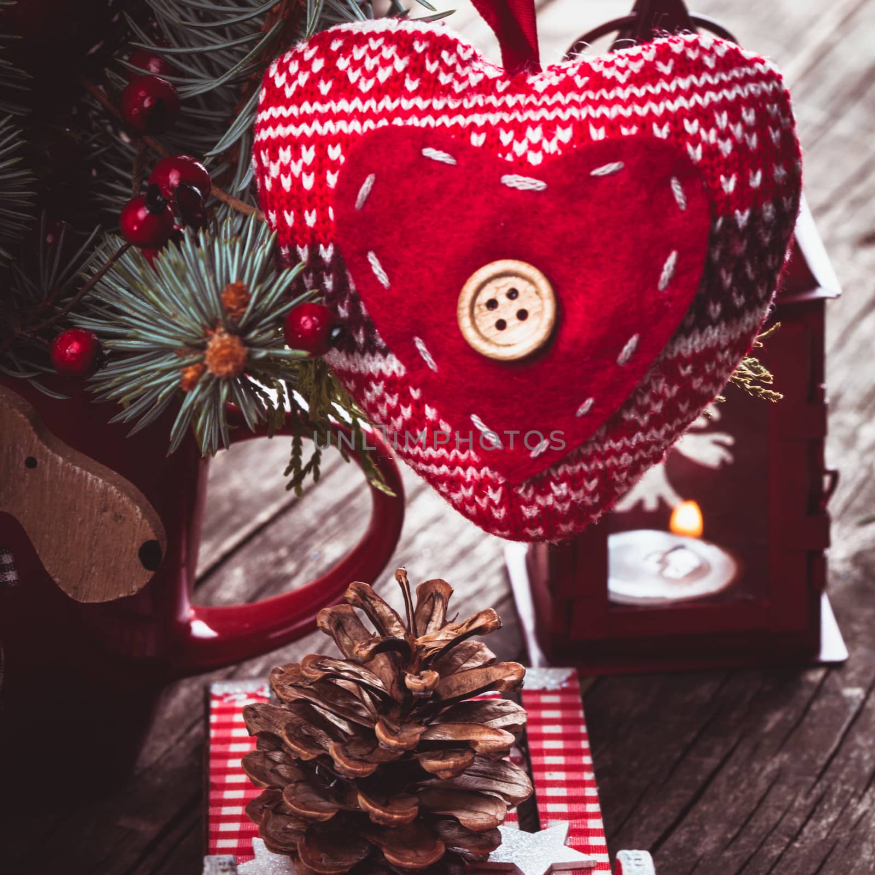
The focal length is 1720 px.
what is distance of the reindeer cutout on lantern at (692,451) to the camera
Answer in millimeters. 519
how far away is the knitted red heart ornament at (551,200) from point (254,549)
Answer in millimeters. 230
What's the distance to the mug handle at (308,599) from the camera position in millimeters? 449
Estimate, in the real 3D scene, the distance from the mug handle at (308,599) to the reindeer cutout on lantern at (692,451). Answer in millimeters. 137
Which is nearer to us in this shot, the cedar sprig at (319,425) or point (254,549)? cedar sprig at (319,425)
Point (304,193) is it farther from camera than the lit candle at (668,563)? No.
